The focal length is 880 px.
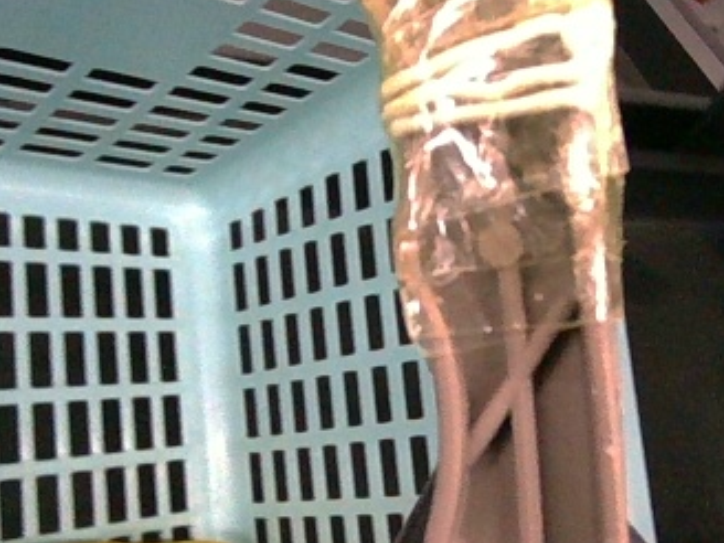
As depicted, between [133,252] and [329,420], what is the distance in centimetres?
11.9

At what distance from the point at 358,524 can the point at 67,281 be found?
0.150 m

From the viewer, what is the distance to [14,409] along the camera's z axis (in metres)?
0.333

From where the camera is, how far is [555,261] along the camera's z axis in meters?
0.067

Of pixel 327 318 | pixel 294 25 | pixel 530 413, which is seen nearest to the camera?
pixel 530 413

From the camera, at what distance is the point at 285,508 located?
0.344 meters

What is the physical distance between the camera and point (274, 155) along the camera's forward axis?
355mm

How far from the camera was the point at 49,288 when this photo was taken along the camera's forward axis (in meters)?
0.350

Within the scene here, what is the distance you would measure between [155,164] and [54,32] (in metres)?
0.113

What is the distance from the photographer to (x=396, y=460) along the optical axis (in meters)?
0.306

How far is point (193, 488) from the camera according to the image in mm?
363

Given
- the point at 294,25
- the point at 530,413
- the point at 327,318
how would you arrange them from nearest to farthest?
the point at 530,413, the point at 294,25, the point at 327,318

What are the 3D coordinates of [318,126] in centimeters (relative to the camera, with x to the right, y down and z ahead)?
(-1.6, -5.4, 33.5)

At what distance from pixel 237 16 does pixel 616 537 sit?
22.4 centimetres

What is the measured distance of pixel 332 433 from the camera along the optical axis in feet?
1.079

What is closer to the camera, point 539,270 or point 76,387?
point 539,270

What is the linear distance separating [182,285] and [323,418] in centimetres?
9.3

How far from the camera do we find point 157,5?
24.5 cm

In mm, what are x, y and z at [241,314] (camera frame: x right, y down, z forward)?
(-49, 18, 370)

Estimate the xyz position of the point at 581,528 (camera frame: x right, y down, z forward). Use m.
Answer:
(0.016, 0.019, 0.063)

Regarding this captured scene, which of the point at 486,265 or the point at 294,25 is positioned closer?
the point at 486,265

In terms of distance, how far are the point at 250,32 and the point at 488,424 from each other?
0.319 meters

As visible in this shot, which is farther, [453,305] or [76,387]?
[76,387]
